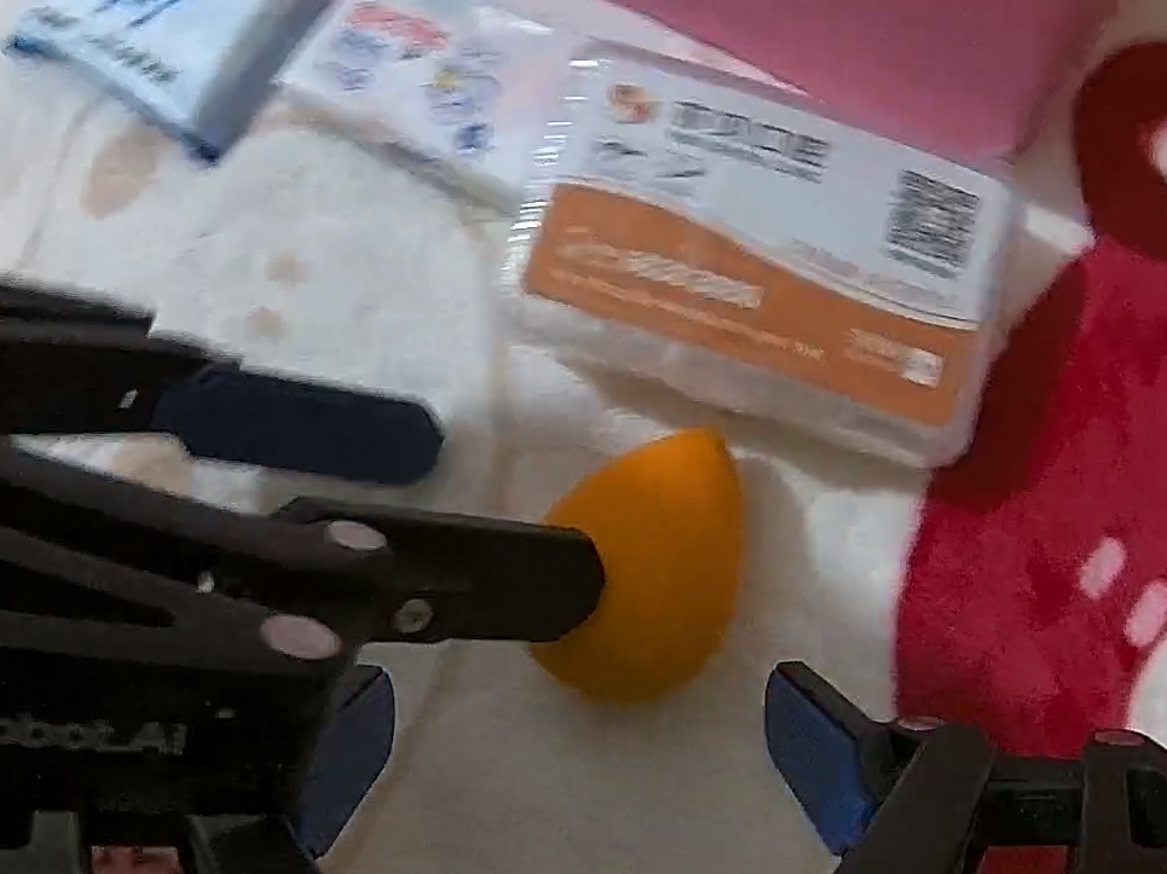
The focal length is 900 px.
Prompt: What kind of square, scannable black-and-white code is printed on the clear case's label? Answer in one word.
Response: QR

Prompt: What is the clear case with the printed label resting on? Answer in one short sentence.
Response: The clear case is resting on a pale patterned cloth.

Prompt: I'm trying to figure out if the orange label located at column 757, row 272 or the white tissue pack located at column 417, row 76 is closer to the camera. Which?
Response: the orange label

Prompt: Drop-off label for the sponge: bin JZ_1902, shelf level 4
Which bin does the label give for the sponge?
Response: Bin JZ_1902

Prompt: What would you say the width of the orange label located at column 757, row 272 is? Round it.
Response: 2 cm

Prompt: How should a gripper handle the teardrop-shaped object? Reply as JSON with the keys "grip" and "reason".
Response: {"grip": "gentle, around the wider rounded part", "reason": "it looks like a soft sponge and could be squashed"}

